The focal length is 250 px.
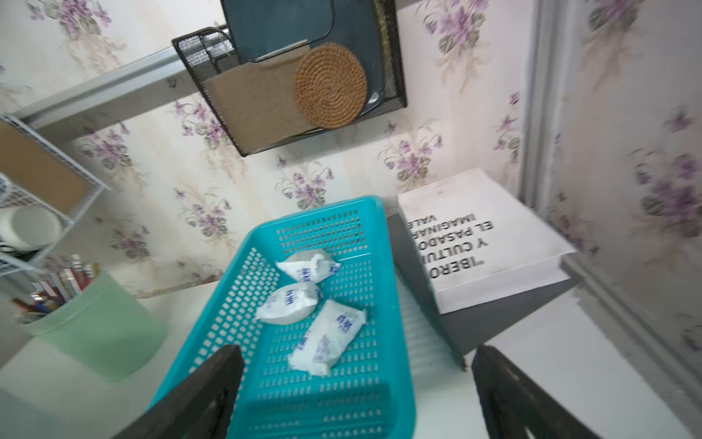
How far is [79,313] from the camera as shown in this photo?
359mm

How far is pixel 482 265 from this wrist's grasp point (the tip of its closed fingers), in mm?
254

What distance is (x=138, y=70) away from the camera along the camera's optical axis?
1.204 feet

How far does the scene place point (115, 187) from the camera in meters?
0.507

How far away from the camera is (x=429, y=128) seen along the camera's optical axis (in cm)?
46.3

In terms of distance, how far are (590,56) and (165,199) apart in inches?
30.25

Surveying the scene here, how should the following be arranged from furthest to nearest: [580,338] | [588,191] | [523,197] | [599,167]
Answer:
1. [523,197]
2. [588,191]
3. [599,167]
4. [580,338]

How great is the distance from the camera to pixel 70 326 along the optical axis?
356 mm

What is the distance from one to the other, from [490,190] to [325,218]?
0.288 meters

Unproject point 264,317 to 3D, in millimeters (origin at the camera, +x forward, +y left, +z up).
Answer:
(389, 141, -146)

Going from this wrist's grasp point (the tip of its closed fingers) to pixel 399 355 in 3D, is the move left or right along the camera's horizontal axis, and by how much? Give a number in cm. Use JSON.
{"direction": "right", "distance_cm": 3.9}

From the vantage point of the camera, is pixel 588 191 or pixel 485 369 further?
pixel 588 191

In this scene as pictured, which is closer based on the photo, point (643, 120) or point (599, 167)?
point (643, 120)

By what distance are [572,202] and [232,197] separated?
2.124ft

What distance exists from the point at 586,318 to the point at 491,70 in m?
0.368

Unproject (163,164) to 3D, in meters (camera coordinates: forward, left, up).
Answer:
(0.486, 0.376, 0.100)

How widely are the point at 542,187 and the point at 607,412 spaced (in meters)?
0.364

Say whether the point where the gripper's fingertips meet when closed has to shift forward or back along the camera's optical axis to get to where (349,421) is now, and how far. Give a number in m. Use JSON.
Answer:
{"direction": "forward", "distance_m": 0.184}

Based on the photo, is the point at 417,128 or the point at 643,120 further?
the point at 417,128

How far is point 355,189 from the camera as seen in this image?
1.718 ft

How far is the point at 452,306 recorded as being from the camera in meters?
0.303

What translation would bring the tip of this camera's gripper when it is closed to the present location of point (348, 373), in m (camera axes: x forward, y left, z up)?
(0.224, 0.007, -0.138)

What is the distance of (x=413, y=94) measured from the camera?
1.426 feet

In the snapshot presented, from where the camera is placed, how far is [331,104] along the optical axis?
1.148ft

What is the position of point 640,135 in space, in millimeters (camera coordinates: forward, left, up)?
(301, -352, 95)

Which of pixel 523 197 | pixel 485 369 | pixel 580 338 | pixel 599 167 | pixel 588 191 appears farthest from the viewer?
pixel 523 197

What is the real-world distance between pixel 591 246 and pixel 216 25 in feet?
2.251
